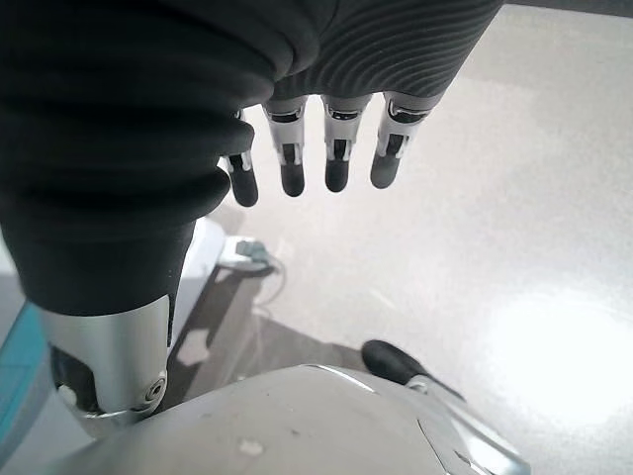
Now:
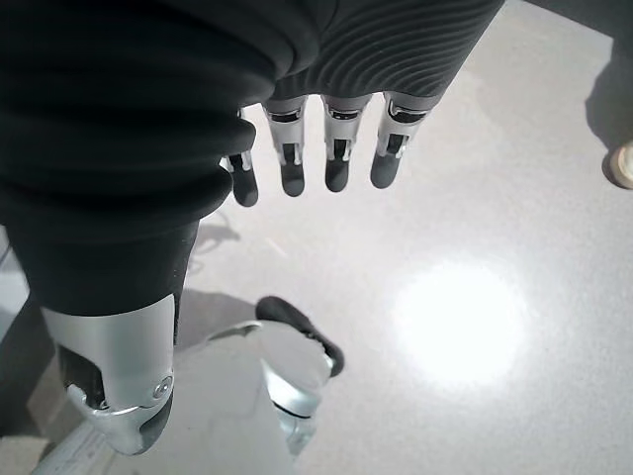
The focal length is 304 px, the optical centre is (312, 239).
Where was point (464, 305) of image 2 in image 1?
[602, 338]
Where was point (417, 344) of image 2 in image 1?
[552, 387]
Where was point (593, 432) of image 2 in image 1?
out of view
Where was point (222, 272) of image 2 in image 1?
[322, 318]
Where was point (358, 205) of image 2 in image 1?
[456, 239]
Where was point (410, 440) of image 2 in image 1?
out of view
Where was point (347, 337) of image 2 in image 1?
[466, 382]
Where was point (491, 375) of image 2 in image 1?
out of view
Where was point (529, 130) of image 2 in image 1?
out of view
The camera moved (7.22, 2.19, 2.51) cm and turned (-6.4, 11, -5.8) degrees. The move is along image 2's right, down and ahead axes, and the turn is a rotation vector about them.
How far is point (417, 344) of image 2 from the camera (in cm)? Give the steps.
Match in image 1: (552, 387)
Lens distortion: small
Corrected for the turn = (552, 387) rotated by (6.4, -11, 5.8) degrees = (449, 350)
Parallax in x = 449 - 417 = 32 px
Pixels from centre = 449 - 312 = 137 px
Depth = (focal length * move right - pixels from centre * move ahead) / parallax = (304 * 7.22 - 137 * 2.51) / 32 = (2194.88 - 343.87) / 32 = 1851.01 / 32 = 57.8 cm
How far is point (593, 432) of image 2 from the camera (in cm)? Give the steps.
Match in image 1: out of view, so can't triangulate
Depth ≈ 52.9 cm
